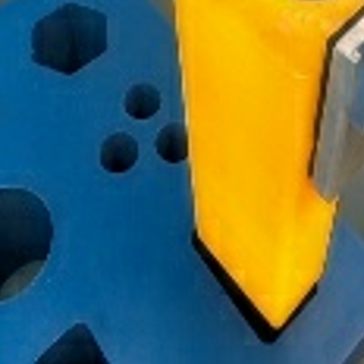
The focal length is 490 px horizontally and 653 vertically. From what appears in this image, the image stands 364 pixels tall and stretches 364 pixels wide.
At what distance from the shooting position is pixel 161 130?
241mm

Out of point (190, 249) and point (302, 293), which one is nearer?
point (302, 293)

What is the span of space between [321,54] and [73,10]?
8.10 inches

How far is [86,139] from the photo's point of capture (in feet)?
0.79

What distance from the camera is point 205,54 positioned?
138 mm

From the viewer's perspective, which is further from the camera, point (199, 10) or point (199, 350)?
point (199, 350)

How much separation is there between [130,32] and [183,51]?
0.13 m

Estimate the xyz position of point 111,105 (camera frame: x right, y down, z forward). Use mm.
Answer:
(-34, -28, 249)

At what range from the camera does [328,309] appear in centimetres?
19.4

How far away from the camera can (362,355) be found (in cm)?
23.0

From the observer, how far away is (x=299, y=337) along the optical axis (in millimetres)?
189

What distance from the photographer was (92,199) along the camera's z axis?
0.22 meters

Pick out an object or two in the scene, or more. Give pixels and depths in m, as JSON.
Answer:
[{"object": "board", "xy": [32, 312], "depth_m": 0.201}]

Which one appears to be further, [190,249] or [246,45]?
[190,249]

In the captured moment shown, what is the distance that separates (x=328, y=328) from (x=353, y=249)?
0.03 metres

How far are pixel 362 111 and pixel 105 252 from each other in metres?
0.13

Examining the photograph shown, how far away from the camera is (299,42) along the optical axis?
0.369ft

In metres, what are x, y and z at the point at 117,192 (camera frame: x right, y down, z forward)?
(-0.028, 0.004, 0.225)
